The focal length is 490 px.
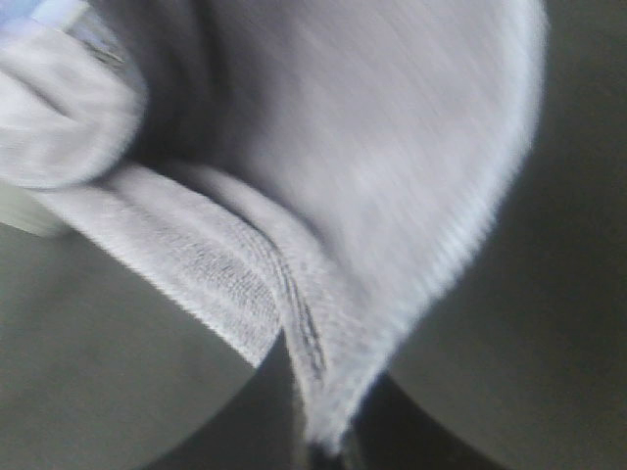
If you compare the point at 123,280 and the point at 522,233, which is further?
the point at 123,280

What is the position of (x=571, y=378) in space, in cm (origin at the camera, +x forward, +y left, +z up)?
(31.1, -16.2, -10.1)

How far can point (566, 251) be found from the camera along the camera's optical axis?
33.5cm

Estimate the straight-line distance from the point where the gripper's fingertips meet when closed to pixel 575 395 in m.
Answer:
0.260

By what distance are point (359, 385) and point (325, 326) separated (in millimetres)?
23

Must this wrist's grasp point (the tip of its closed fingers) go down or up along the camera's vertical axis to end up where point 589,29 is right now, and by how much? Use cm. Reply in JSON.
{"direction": "up", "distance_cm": 17.8}

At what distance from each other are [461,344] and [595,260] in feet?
0.340

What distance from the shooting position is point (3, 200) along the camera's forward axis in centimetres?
41.3

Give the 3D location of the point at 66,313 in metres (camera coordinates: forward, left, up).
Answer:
(0.439, 0.220, -0.085)

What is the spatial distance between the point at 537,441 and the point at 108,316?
0.341 m

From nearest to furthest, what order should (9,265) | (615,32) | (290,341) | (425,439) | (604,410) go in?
(425,439) → (290,341) → (604,410) → (615,32) → (9,265)

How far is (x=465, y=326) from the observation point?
338mm

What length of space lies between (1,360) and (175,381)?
0.180 metres

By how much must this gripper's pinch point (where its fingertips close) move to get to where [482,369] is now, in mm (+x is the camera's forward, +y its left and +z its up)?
(206, -111, -69)

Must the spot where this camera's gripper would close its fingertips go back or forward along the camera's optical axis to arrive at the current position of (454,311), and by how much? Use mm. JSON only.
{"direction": "forward", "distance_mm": 223}

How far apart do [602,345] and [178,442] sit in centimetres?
30.1

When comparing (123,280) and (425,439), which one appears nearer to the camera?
(425,439)

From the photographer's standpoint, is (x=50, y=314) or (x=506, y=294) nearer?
(x=506, y=294)

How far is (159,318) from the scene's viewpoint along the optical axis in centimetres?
40.8

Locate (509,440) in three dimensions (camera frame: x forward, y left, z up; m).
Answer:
(0.310, -0.123, -0.139)

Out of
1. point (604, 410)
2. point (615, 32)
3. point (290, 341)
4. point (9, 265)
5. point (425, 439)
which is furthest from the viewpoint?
point (9, 265)

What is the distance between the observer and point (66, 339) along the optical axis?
1.410ft

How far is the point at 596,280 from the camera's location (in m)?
0.325

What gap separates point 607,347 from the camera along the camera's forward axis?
12.23 inches

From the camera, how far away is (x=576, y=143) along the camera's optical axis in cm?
35.8

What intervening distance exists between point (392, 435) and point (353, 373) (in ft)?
0.062

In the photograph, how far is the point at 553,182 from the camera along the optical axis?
0.353m
